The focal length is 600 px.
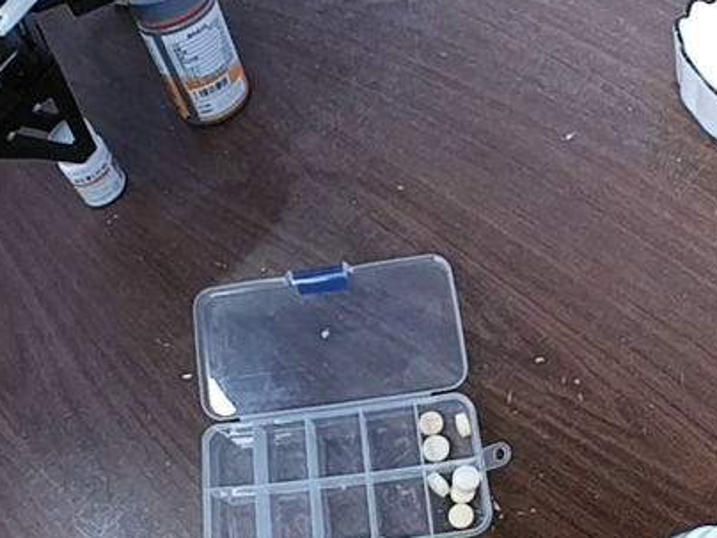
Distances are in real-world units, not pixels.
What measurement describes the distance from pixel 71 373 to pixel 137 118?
0.203 metres

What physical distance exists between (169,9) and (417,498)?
296 millimetres

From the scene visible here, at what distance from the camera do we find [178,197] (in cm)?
37.4

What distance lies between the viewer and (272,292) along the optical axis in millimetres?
298

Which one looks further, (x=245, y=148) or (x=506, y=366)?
(x=245, y=148)

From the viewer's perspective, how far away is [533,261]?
12.40 inches

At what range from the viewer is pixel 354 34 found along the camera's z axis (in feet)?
1.431

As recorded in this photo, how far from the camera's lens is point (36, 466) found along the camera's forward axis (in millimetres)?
290

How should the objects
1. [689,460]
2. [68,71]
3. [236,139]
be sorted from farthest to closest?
1. [68,71]
2. [236,139]
3. [689,460]

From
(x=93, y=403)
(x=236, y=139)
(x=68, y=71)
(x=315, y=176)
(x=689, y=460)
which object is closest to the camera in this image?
(x=689, y=460)

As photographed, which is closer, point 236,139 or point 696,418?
point 696,418

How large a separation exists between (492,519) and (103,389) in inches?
8.49

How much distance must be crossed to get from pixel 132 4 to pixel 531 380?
30.5 centimetres

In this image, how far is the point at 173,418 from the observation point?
0.972 feet

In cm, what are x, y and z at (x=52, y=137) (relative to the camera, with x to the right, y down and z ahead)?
(-18.5, -8.1, 32.7)

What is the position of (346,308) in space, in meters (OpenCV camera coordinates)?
(-0.006, 0.020, 0.310)

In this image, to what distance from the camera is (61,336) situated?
33.1cm

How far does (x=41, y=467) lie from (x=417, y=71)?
0.348 meters

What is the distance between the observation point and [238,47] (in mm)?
449

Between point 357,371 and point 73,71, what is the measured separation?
38.2 centimetres

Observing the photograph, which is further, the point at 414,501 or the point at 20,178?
the point at 20,178

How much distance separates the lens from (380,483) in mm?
260

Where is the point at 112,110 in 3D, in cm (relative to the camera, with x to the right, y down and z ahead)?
(-19.0, -12.4, 43.2)
